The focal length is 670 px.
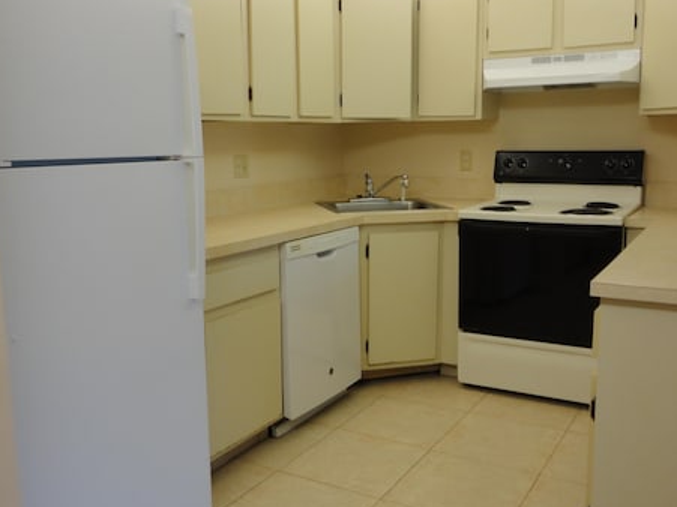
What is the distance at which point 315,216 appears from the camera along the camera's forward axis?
308 centimetres

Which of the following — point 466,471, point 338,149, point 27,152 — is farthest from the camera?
point 338,149

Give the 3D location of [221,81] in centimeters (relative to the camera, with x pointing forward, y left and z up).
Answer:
(267, 46, 68)

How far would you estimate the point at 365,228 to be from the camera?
10.3ft

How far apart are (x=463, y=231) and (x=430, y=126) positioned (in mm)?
901

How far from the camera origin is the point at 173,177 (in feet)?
6.08

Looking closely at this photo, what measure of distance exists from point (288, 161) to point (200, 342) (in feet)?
5.70

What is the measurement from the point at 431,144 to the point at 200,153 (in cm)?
214

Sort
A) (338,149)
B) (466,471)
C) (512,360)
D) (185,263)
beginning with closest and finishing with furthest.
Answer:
(185,263), (466,471), (512,360), (338,149)

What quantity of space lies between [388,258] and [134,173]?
166 cm

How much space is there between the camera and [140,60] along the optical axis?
1.73 meters

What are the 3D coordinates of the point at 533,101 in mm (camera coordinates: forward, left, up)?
(3488, -1016, 793)

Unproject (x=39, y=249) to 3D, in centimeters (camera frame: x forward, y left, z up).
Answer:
(153, 67, 1)

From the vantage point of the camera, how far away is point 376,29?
3.33 m

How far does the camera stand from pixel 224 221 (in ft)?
9.63

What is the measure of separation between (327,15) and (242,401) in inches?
73.7

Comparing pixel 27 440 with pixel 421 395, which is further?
pixel 421 395

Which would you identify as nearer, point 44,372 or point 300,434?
point 44,372

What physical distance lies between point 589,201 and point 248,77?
1.75 metres

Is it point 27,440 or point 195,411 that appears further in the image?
point 195,411

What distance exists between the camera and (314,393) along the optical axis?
9.38 ft

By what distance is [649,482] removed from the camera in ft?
5.44

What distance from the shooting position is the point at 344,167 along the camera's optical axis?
13.3ft
